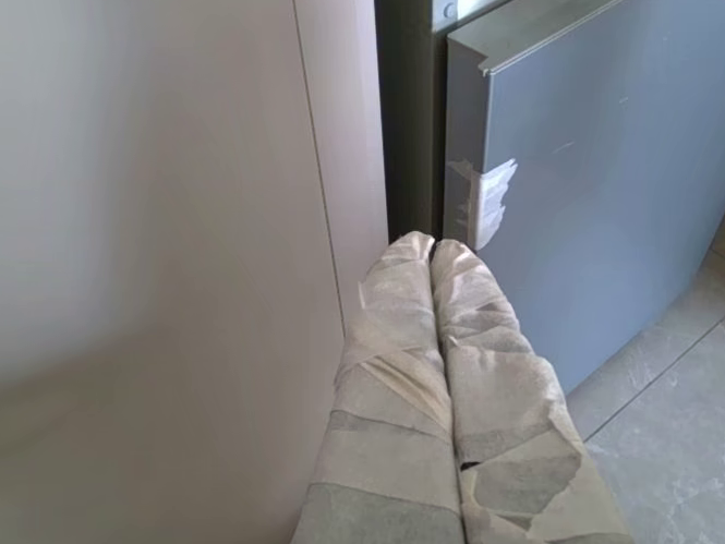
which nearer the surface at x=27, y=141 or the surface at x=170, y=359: the surface at x=27, y=141
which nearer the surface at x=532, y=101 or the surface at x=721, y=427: the surface at x=532, y=101
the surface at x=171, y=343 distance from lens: 0.594m
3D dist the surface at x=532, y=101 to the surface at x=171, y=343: 0.351m
